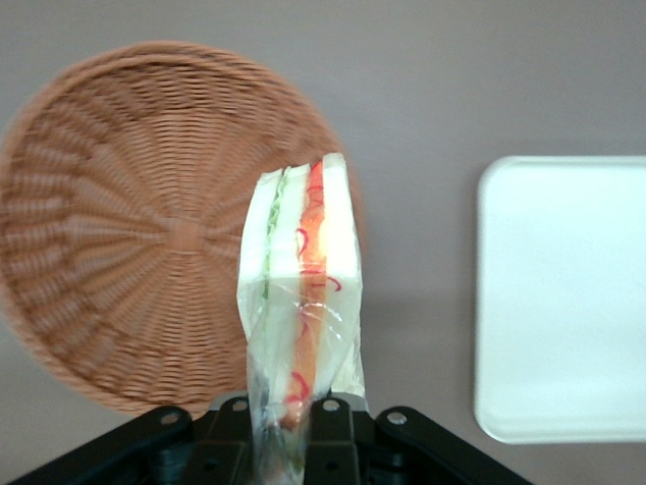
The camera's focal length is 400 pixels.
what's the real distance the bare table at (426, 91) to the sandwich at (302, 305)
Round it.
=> 0.28 meters
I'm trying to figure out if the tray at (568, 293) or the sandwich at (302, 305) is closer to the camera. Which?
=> the sandwich
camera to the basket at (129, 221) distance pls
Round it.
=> 0.35 meters
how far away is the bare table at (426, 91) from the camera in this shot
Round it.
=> 0.36 meters
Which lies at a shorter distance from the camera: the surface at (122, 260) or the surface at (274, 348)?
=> the surface at (274, 348)
